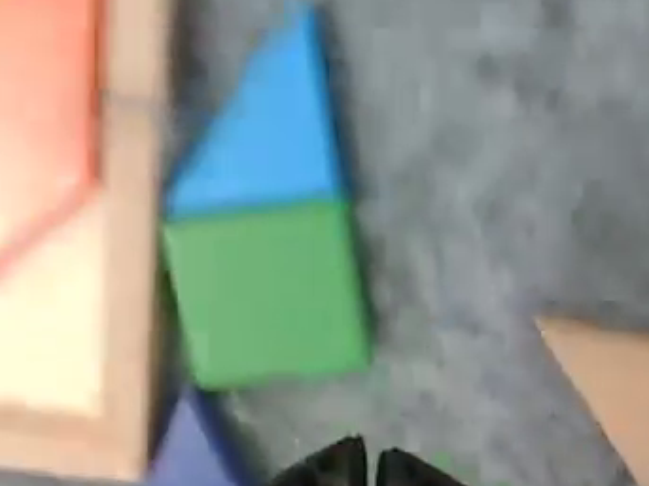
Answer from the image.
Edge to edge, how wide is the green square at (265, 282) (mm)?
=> Around 35 mm across.
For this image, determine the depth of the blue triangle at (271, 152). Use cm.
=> 15.4 cm or so.
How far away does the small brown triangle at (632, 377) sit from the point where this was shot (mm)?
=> About 174 mm.
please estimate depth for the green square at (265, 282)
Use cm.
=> It's roughly 16.1 cm from the lens.
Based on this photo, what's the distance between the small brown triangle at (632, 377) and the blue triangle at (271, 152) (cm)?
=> About 8.4 cm apart.
